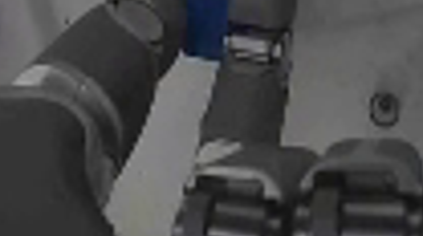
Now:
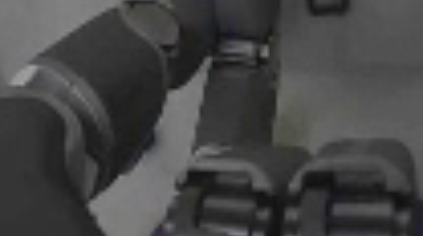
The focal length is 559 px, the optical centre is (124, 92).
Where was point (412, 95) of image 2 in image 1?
out of view
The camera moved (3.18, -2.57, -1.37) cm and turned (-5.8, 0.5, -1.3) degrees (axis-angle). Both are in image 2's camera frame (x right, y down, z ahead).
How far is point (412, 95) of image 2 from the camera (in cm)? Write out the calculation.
Same point in image 1: out of view, so can't triangulate
Estimated depth ≈ 13.7 cm
